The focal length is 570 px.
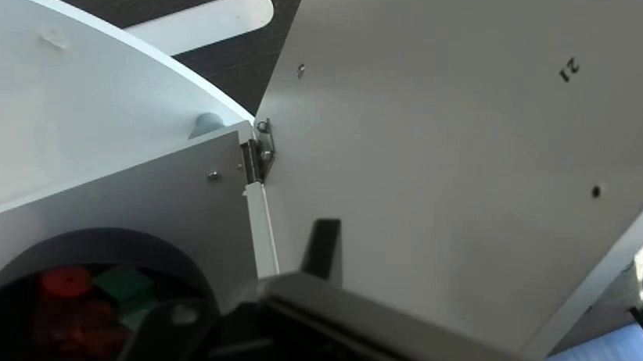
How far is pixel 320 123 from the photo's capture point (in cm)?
31.7

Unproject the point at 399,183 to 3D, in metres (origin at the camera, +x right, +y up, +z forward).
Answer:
(0.031, -0.001, 0.226)

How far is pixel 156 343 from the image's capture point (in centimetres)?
10.9

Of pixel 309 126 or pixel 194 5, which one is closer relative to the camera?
pixel 309 126

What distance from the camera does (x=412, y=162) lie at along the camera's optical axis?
8.64 inches

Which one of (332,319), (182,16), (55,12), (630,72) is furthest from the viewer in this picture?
(182,16)

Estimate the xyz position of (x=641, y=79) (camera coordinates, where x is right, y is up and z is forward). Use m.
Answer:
(0.078, 0.025, 0.131)

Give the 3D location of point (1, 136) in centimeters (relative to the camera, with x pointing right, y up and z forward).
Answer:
(-24.6, 3.5, 47.9)

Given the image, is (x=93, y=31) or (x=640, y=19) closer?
(x=640, y=19)

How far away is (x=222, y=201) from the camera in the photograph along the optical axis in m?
0.462

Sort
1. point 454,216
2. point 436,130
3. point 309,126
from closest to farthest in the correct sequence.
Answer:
point 454,216 < point 436,130 < point 309,126

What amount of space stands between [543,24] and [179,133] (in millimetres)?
379

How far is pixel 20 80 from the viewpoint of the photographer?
45.7 centimetres

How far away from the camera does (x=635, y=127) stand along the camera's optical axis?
0.428 feet

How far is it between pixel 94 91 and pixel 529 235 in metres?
0.400

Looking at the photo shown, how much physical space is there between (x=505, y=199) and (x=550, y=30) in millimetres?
53

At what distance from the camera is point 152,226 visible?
18.30 inches

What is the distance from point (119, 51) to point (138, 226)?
0.134 m

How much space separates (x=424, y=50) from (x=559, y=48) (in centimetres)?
7.8

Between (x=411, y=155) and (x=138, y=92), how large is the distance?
1.038 ft

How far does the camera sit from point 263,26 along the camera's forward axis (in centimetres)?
132.7

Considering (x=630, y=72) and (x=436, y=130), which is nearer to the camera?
(x=630, y=72)

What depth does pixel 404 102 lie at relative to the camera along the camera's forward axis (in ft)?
0.775
